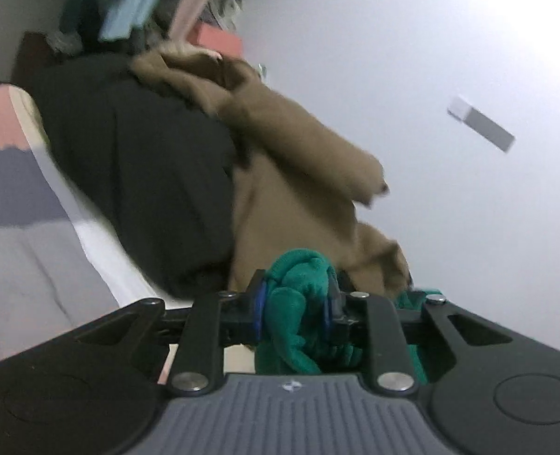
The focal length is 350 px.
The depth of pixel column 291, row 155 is 17.3 inches.
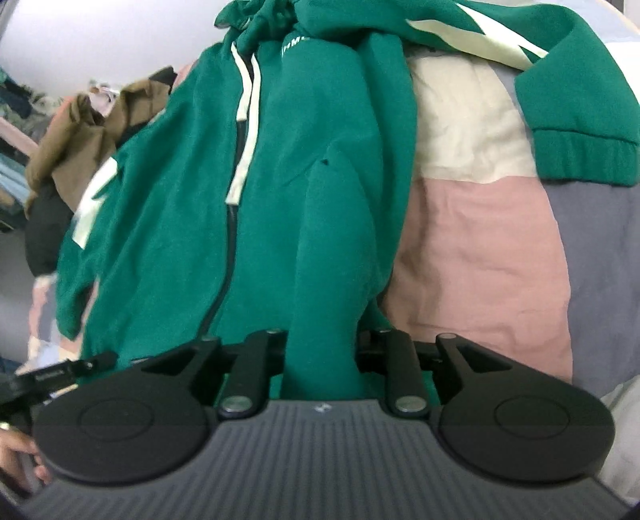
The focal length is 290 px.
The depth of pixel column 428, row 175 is 8.4 inches.
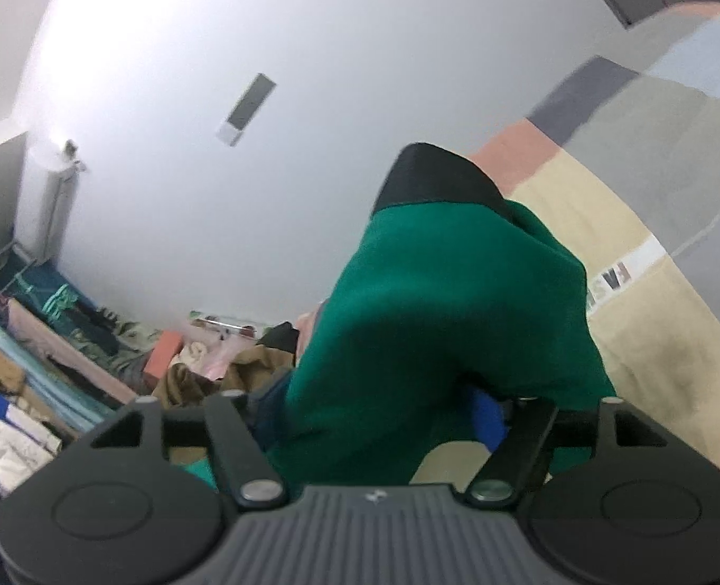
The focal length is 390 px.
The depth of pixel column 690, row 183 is 8.9 inches.
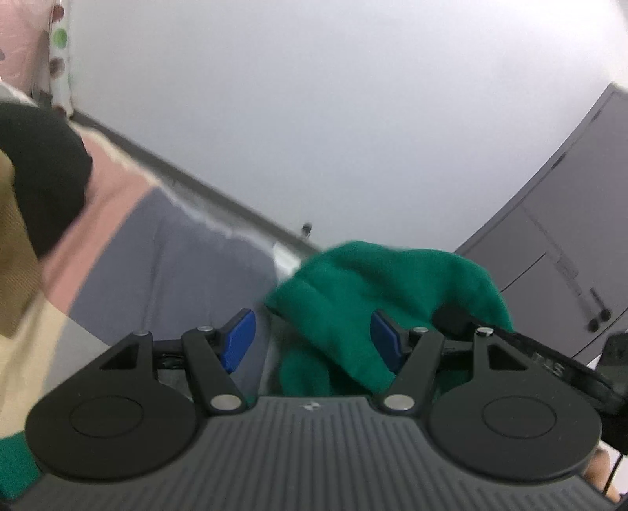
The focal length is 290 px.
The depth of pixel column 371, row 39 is 33.0 inches.
